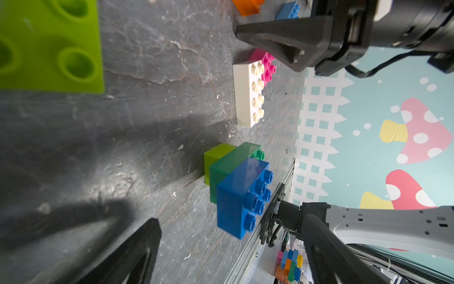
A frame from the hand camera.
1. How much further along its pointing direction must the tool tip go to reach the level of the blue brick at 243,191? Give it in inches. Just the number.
0.6
